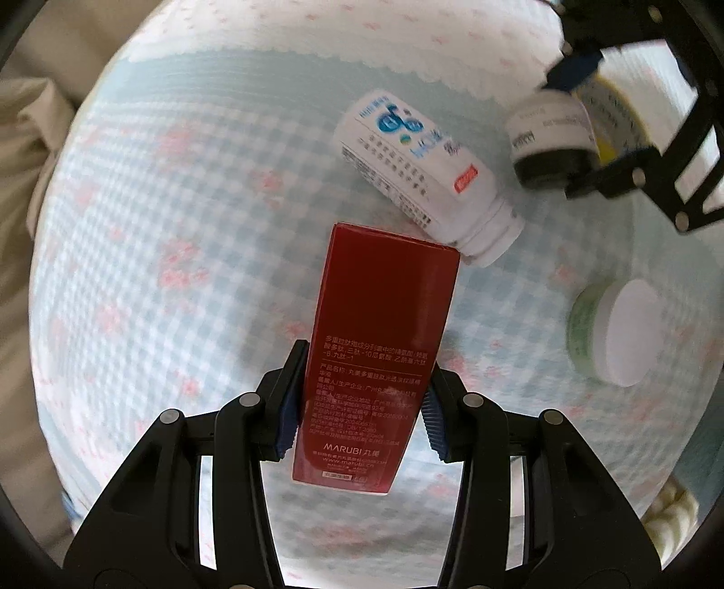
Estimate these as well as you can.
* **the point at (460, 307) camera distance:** 17 centimeters
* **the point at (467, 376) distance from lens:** 16 centimeters
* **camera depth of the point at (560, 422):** 6 centimeters
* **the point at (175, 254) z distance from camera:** 19 centimeters
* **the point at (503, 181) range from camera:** 17 centimeters
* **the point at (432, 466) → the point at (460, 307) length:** 12 centimeters
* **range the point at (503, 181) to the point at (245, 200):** 18 centimeters
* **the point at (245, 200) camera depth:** 18 centimeters
